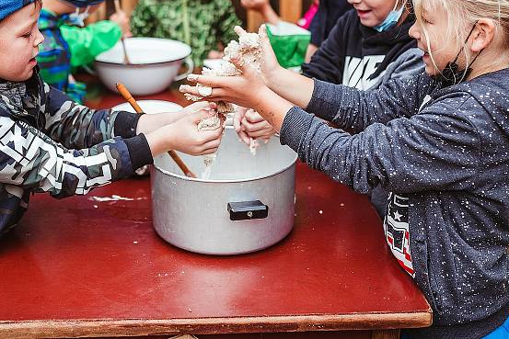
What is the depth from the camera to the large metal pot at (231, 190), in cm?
153.1
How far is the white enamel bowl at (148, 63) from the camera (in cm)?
264.6
